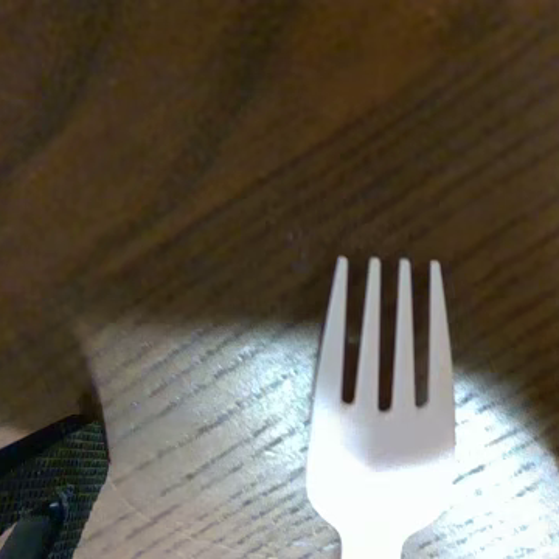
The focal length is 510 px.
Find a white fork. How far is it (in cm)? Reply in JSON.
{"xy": [379, 466], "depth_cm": 8.8}
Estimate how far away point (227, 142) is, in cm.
7.8
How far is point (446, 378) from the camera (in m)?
0.087
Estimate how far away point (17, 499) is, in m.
0.073
